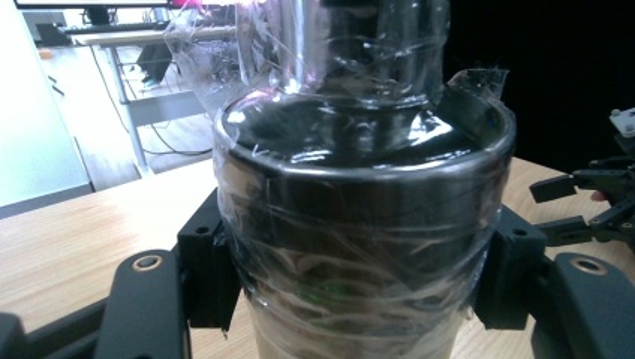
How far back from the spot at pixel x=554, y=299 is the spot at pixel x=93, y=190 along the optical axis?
153.5 cm.

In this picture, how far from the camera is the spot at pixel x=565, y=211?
39.4 cm.

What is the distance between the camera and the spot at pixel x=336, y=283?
6.2 cm.

